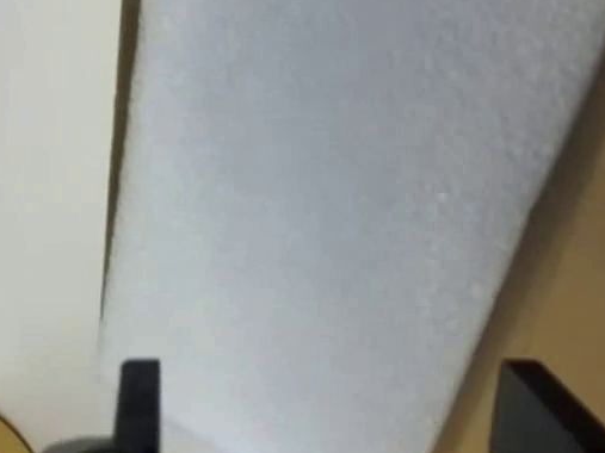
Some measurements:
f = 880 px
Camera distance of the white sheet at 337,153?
0.251m
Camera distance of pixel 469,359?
0.252m
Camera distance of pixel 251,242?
0.273m
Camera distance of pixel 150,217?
0.285m
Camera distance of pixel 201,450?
0.357m
